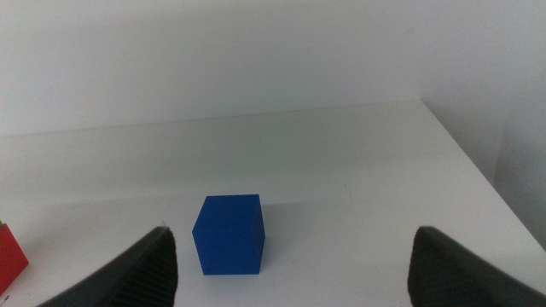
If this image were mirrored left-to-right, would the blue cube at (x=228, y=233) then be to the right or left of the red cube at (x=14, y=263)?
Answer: left
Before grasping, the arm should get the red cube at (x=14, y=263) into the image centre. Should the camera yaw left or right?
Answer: left
